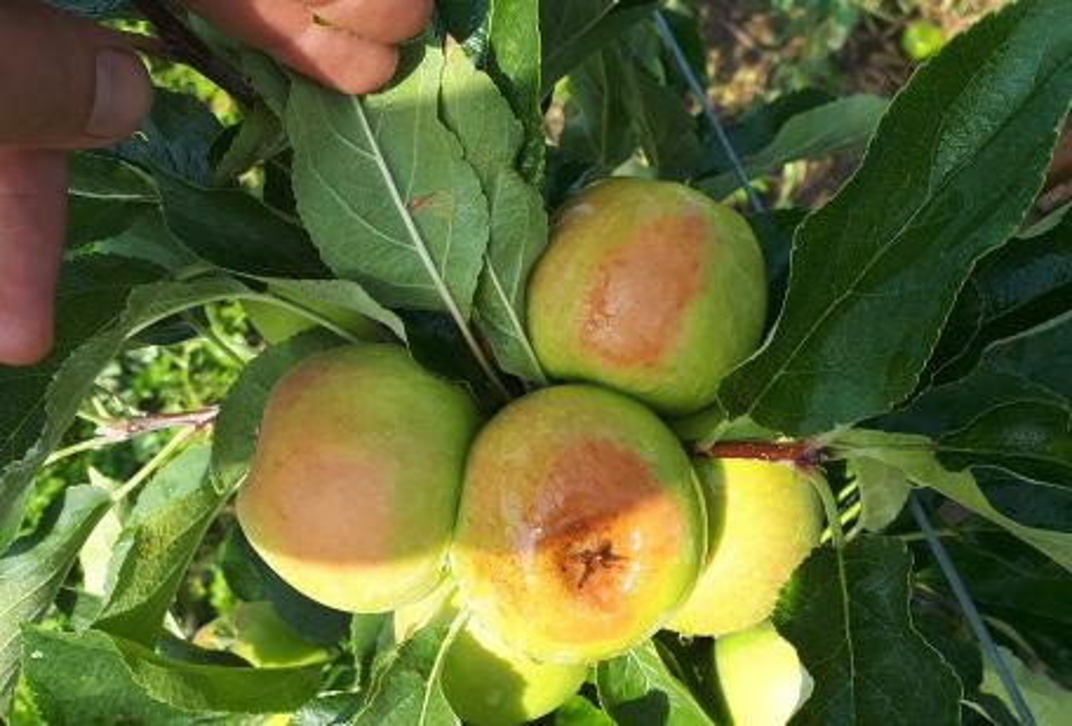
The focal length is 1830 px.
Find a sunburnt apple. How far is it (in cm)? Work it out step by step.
Pixel: (577, 525)
Edge pixels: (560, 661), (591, 386)
Apparent size = sqrt((591 - 560)**2 + (661 - 386)**2) = 277 px
Real size ~ 5.5 cm
Depth = focal length * real size / apparent size = 1830 * 5.5 / 277 = 36.3 cm
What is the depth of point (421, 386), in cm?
38.0
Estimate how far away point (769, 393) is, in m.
0.366
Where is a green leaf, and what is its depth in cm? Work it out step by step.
Pixel: (506, 210)
Edge pixels: (459, 52), (525, 379)
Apparent size = sqrt((525 - 459)**2 + (379 - 52)**2) = 334 px
Real size ~ 6.9 cm
Depth = focal length * real size / apparent size = 1830 * 6.9 / 334 = 37.8 cm
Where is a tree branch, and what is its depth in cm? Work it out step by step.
Pixel: (767, 452)
Edge pixels: (694, 447), (823, 454)
Apparent size = sqrt((823 - 694)**2 + (454 - 447)**2) = 129 px
Real size ~ 2.7 cm
Depth = focal length * real size / apparent size = 1830 * 2.7 / 129 = 38.3 cm
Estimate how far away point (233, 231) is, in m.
0.395
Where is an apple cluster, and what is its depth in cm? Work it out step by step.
Pixel: (553, 475)
Edge pixels: (285, 579), (760, 334)
Apparent size = sqrt((760 - 285)**2 + (579 - 334)**2) = 534 px
Real size ~ 10.9 cm
Depth = focal length * real size / apparent size = 1830 * 10.9 / 534 = 37.4 cm
